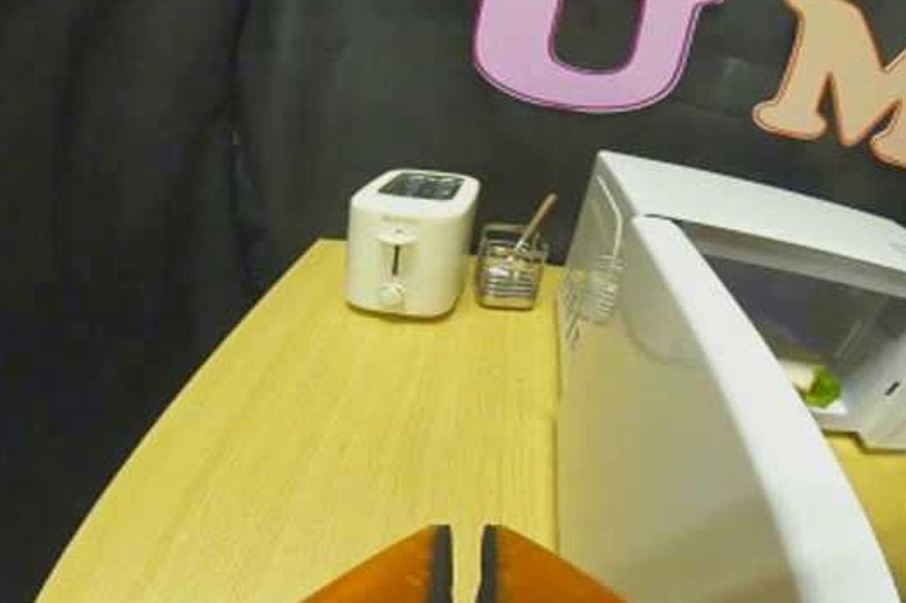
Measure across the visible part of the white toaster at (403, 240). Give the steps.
Real size: about 14.0 cm
Endpoints: (348, 233), (469, 250)
Size in pixels = sqrt((469 - 348)^2 + (250 - 233)^2) = 122 px
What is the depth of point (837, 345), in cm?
51.8
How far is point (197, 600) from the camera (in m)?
0.292
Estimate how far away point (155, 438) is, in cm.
42.2
